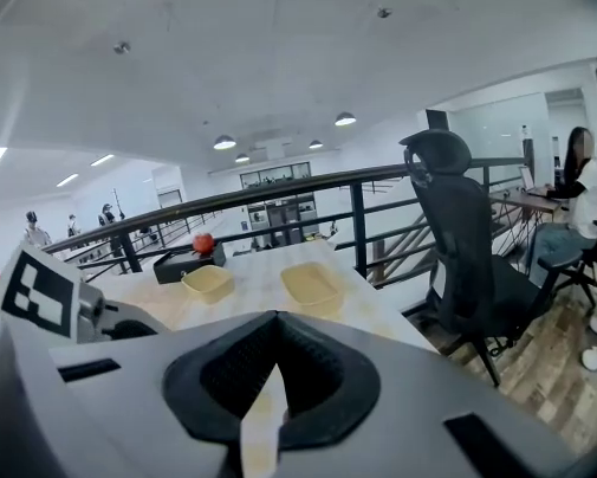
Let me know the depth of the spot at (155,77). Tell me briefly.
Approximately 173.6 centimeters.

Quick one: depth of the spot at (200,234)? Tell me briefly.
Around 60.2 centimeters.

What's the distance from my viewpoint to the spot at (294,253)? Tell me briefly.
That's 67.0 centimeters.

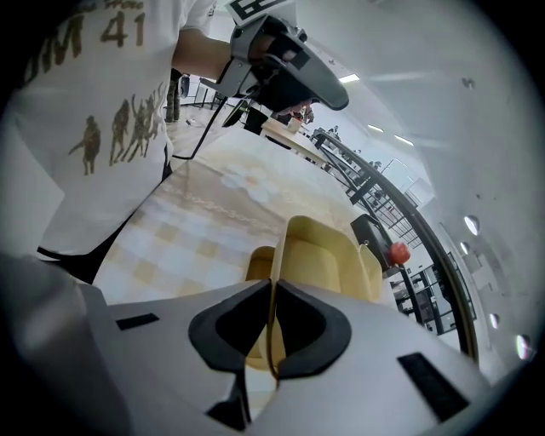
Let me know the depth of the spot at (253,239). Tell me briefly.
Approximately 24.9 centimeters.

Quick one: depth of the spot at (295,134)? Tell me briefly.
Around 158.2 centimeters.

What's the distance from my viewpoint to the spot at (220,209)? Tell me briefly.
That's 25.6 centimeters.

